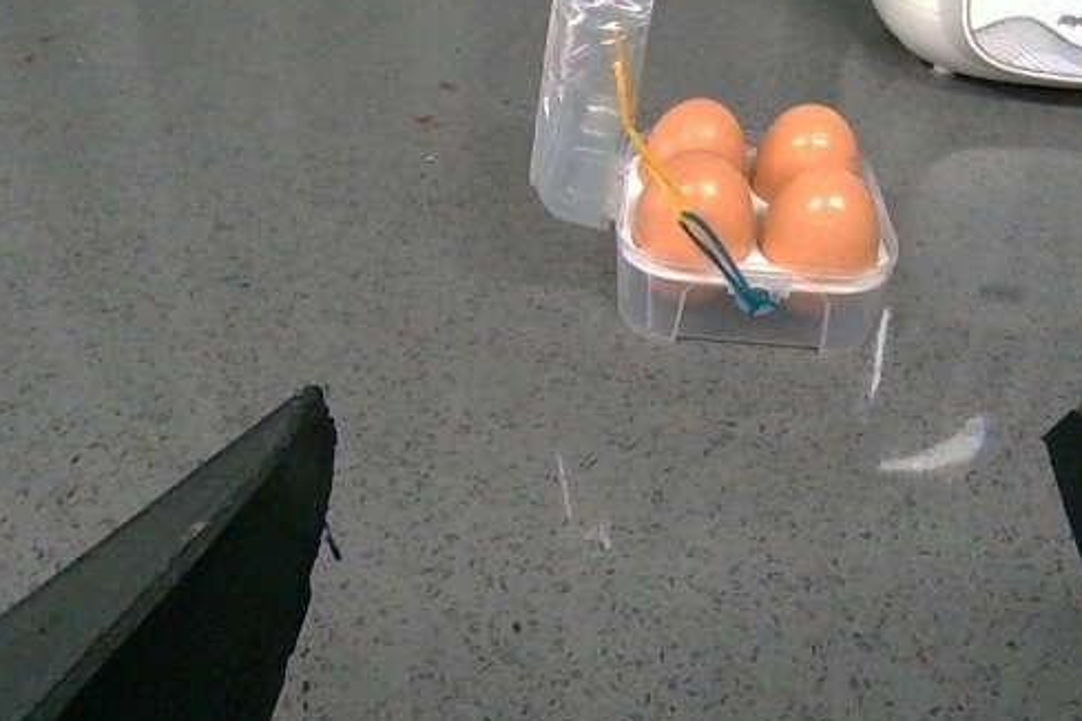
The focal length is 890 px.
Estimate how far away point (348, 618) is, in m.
0.217
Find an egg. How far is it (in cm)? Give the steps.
Pixel: (808, 138)
Endpoints: (756, 163), (850, 130)
Span in the image = √((850 − 756)² + (163 − 130)²) = 100 px
True span ≈ 3.8 cm
Depth = focal length × true span ÷ span in the image = 890 × 3.8 ÷ 100 = 33.8 cm
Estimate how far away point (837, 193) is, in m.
0.297
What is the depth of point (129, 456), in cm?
25.7
